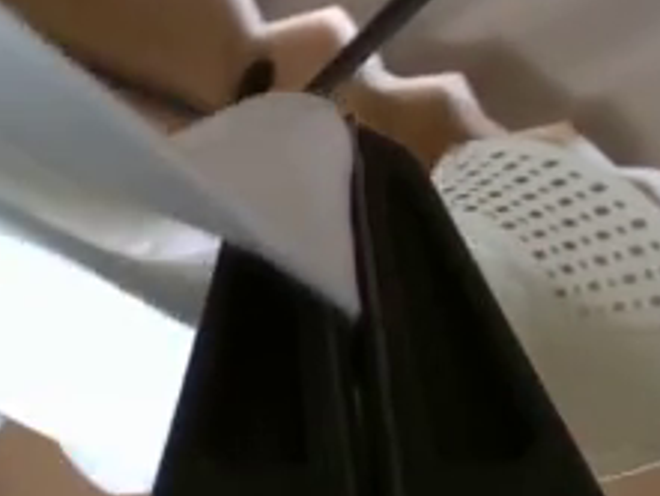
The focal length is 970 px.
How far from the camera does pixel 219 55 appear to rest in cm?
137.7

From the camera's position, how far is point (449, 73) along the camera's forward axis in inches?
57.87

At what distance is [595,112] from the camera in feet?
4.67

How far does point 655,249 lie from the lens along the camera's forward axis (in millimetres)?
1246

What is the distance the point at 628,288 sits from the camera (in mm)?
1305

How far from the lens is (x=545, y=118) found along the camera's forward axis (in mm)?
1492

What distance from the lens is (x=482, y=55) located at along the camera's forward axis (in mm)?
1382

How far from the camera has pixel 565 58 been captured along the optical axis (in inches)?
52.01

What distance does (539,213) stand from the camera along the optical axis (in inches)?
52.25
